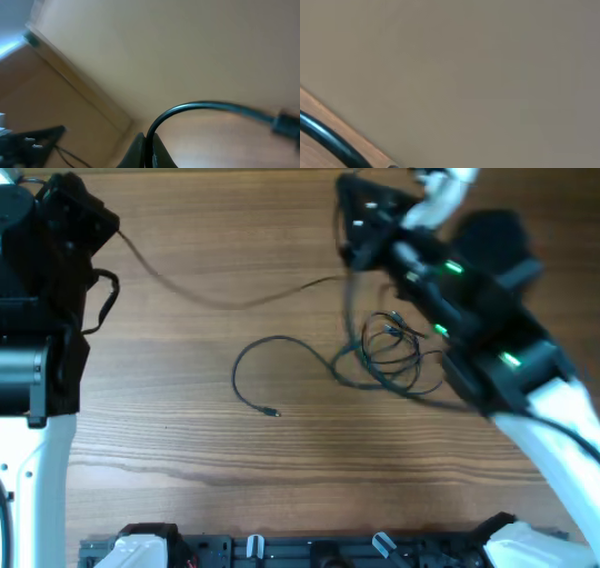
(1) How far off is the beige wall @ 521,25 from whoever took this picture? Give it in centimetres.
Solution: Its depth is about 44.8 cm.
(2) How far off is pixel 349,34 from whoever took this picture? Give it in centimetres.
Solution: Its depth is about 50.2 cm.
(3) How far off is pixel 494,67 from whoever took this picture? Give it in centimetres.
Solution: Its depth is about 49.4 cm.
